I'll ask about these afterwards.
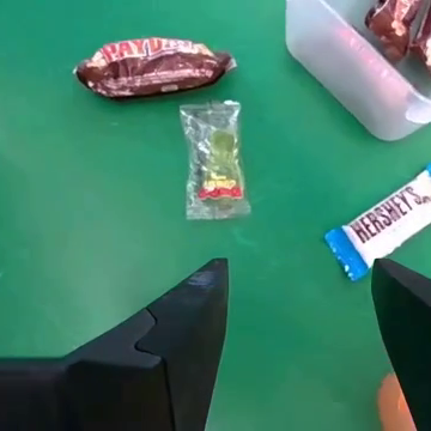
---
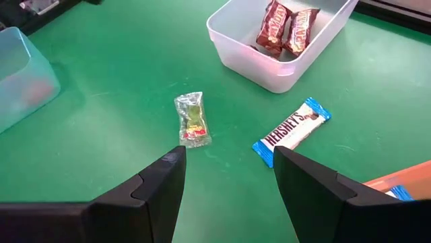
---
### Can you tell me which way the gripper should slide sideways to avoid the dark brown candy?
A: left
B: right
A

